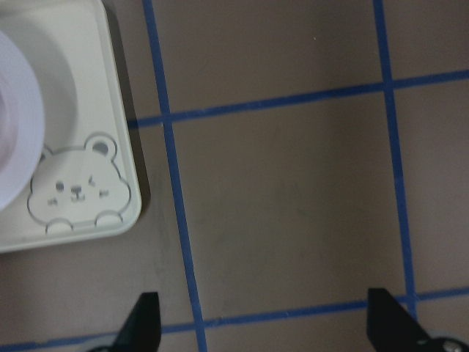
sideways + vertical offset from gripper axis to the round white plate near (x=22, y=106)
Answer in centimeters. 23.7 cm left / 11.3 cm up
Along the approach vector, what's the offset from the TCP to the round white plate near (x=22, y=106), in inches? 8.1 in
